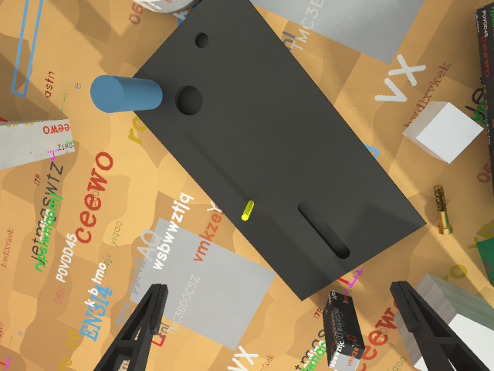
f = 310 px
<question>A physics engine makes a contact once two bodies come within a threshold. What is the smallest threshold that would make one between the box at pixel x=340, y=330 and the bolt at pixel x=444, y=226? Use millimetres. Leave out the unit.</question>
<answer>85</answer>
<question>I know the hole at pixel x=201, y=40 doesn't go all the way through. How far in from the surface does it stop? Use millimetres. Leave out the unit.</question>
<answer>7</answer>
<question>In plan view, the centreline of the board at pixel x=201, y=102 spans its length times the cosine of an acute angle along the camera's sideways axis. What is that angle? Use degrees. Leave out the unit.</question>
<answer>49</answer>
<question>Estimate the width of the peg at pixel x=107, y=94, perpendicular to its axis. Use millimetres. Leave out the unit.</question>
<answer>21</answer>
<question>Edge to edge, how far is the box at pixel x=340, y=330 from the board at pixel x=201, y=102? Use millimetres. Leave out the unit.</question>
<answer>11</answer>
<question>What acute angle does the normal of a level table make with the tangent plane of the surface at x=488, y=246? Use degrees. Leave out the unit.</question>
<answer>0</answer>
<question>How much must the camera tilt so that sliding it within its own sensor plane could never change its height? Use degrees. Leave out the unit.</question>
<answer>18</answer>
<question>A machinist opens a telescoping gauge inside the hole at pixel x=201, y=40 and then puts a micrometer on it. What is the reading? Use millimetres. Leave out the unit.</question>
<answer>10</answer>
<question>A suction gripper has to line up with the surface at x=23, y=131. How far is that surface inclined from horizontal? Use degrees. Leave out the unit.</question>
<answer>90</answer>
